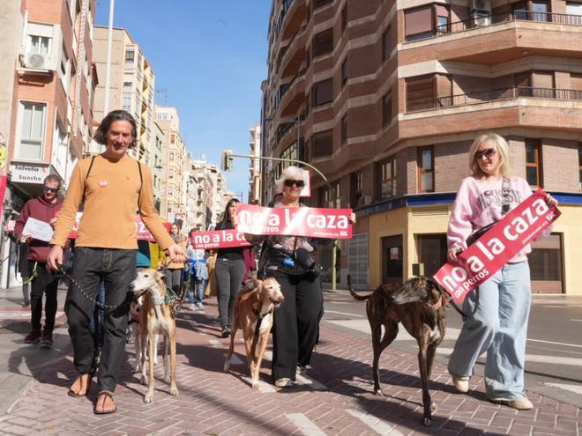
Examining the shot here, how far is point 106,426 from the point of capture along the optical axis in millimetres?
3341

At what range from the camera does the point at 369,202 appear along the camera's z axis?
94.8 feet

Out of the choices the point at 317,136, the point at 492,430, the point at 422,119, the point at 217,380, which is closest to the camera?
the point at 492,430

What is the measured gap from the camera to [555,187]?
23.9 meters

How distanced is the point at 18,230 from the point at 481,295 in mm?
5794

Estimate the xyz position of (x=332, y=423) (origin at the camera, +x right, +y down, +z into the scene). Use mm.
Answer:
(307, 1516, 3585)

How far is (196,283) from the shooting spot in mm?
13198

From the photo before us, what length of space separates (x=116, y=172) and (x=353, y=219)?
265 centimetres

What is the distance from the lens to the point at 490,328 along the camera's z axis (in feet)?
13.4

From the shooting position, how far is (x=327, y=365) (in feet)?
19.1

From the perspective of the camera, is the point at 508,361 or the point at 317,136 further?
the point at 317,136

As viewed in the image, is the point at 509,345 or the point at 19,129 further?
the point at 19,129

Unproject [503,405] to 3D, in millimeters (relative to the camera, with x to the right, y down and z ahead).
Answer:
(1773, 1573, 4119)

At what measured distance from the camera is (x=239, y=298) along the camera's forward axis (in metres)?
5.49

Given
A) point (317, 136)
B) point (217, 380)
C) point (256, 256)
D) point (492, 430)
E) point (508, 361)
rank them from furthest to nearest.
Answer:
point (317, 136) > point (256, 256) > point (217, 380) > point (508, 361) > point (492, 430)

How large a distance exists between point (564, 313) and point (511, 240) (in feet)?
39.9

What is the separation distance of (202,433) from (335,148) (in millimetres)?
29709

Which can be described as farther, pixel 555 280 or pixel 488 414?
pixel 555 280

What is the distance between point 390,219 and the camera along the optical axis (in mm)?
26706

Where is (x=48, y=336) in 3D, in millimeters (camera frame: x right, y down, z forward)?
(-3180, 1552, 6252)

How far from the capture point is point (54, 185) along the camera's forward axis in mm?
6485

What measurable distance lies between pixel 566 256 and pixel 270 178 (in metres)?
39.0

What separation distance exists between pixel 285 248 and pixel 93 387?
2.26 m
